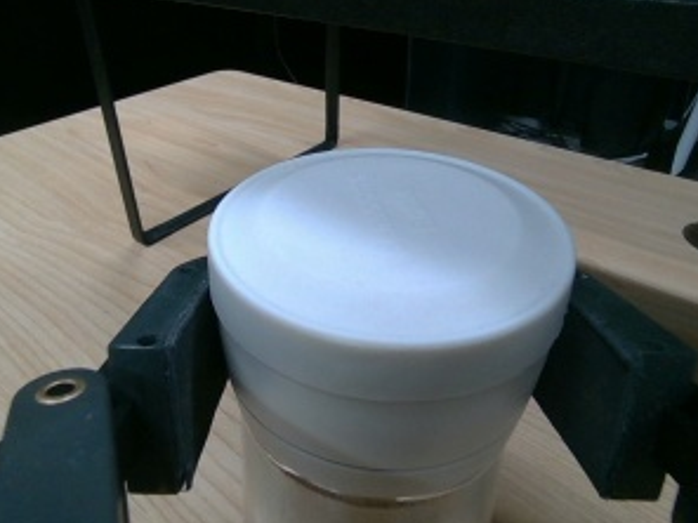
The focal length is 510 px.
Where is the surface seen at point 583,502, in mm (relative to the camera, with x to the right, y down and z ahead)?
(63, 65, 141)

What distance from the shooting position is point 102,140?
1.151 feet

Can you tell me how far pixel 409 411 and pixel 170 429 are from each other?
0.03 metres

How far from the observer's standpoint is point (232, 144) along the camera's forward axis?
341 mm

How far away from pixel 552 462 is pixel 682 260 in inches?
5.34

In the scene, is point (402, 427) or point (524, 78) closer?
point (402, 427)

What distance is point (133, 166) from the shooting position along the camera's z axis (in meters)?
0.32

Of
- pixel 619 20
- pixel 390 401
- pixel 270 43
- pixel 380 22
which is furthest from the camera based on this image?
pixel 270 43

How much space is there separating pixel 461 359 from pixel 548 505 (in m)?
0.10

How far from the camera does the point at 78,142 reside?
1.144 ft

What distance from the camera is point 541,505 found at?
0.14 meters

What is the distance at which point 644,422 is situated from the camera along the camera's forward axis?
7.1 centimetres

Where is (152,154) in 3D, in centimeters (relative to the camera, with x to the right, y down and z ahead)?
(-12.9, -7.1, 33.0)

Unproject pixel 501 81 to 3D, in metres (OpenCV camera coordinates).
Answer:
(0.574, -0.684, 1.950)

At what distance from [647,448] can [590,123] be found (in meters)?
1.90

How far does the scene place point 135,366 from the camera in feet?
0.22

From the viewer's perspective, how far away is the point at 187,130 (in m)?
0.36

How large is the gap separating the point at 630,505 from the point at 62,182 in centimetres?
31.3

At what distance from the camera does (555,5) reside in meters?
0.12

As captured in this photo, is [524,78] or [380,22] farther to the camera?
[524,78]

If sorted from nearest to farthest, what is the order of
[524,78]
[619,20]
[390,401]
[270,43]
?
[390,401] → [619,20] → [270,43] → [524,78]

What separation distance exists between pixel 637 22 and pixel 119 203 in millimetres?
252

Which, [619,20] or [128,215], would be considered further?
[128,215]
